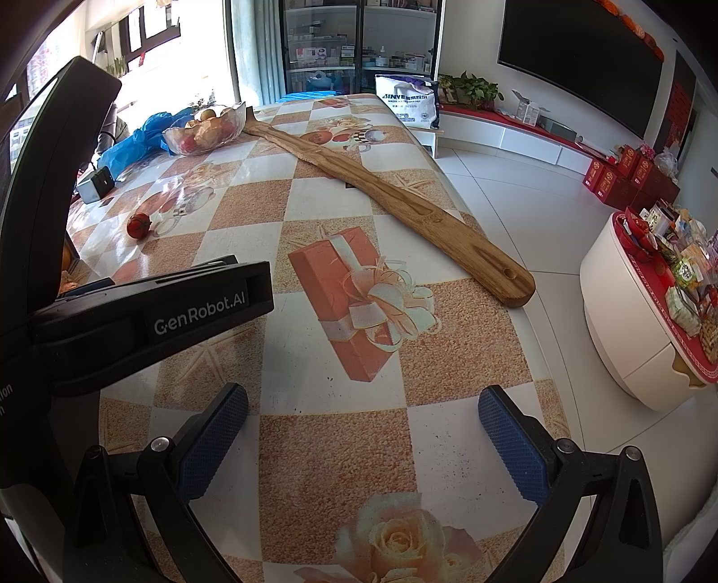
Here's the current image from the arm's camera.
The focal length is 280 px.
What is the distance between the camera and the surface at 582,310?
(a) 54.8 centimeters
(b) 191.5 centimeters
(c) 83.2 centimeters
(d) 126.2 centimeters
(c)
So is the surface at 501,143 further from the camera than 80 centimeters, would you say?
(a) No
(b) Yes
(b)
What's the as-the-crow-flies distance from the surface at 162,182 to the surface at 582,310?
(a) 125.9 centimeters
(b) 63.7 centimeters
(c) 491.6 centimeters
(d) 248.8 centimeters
(a)
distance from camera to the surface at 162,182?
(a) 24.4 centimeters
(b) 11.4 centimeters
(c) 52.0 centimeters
(a)
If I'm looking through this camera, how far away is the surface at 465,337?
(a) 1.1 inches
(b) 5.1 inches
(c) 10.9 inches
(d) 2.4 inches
(b)
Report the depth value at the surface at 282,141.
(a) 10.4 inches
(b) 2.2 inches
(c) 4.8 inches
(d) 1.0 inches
(a)
